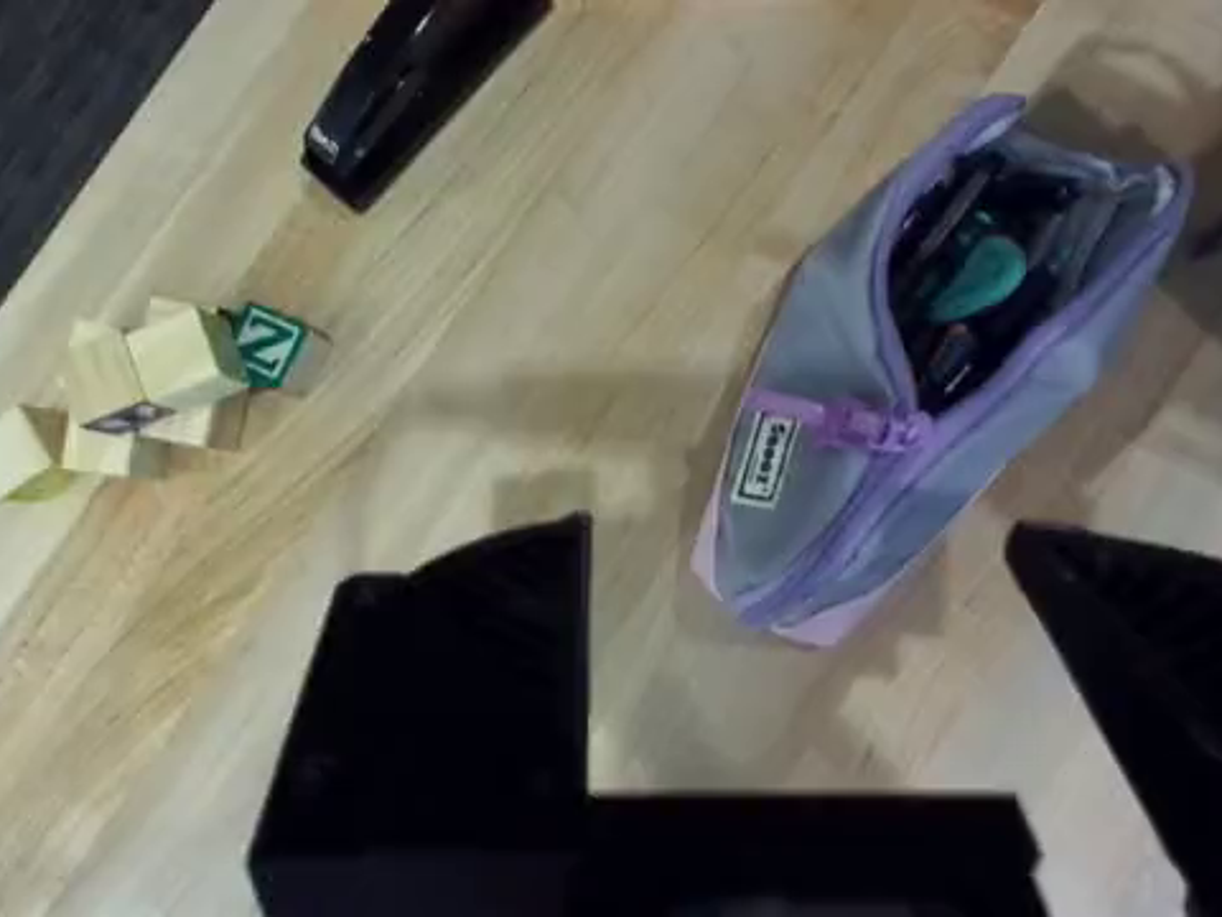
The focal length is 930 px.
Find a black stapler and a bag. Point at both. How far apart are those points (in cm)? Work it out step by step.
Black stapler: pixel (436, 42), depth ≈ 37.9 cm
Bag: pixel (856, 472), depth ≈ 31.4 cm
Difference in the image plane ≈ 23.3 cm
Depth difference = 37.9 − 31.4 = 6.5 cm
Straight-line distance = √(difference in the image plane² + depth difference²) = √(23.3² + 6.5²) = 24.2 cm
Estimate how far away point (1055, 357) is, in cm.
31.0
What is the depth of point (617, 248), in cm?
40.9
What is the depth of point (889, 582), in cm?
36.7
